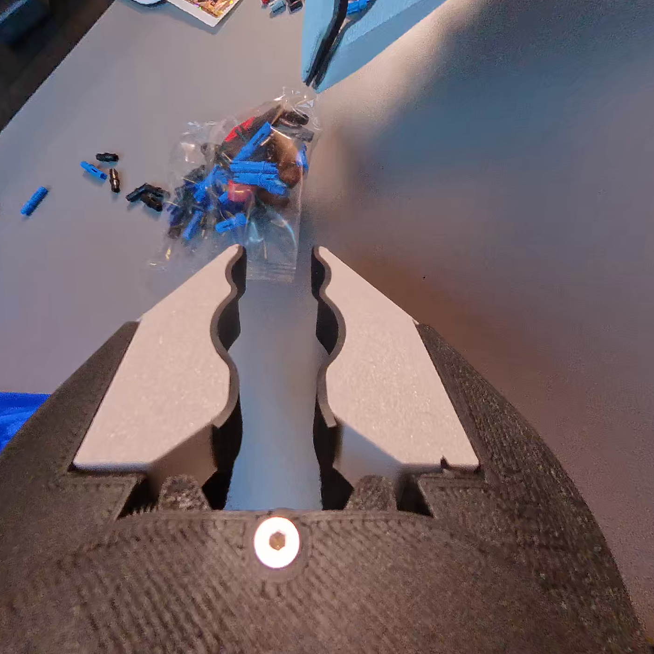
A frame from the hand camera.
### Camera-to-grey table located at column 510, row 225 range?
15.8 cm.

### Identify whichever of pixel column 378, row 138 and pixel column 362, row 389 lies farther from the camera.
Pixel column 378, row 138.

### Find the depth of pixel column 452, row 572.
5.4 cm.

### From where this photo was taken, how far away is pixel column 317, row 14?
12.6 cm.

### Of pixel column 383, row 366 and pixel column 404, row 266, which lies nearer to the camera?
Pixel column 383, row 366.

